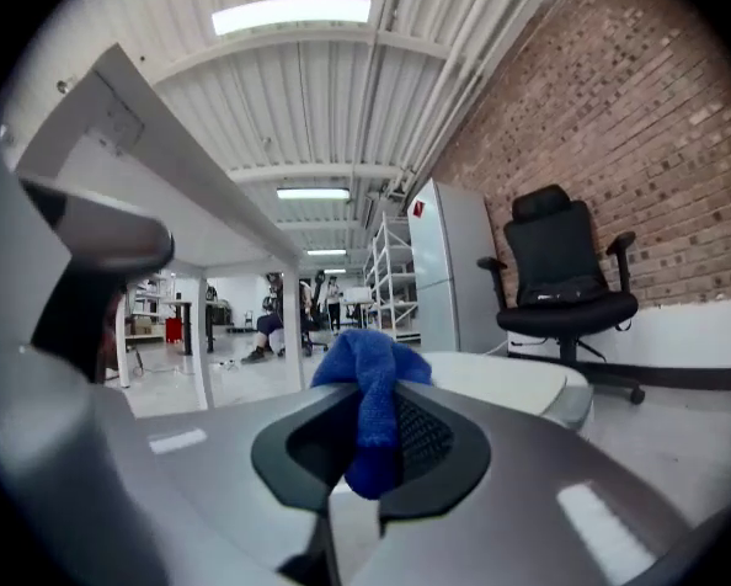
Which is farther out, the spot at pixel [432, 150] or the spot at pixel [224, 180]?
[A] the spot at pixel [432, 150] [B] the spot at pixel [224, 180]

A

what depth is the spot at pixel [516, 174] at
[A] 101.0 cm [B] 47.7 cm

A

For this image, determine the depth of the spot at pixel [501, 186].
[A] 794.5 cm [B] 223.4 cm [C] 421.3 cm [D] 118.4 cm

D

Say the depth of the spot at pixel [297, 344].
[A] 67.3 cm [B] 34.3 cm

A

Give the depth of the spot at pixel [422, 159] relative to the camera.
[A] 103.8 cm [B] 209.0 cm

B

